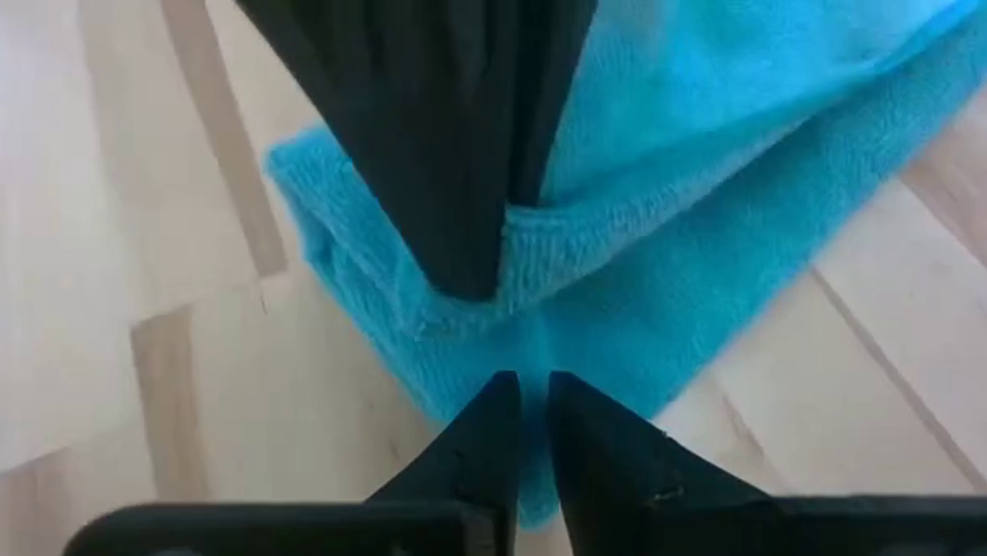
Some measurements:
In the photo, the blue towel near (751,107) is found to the right of the gripper.
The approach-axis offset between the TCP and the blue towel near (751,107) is 6.8 centimetres.
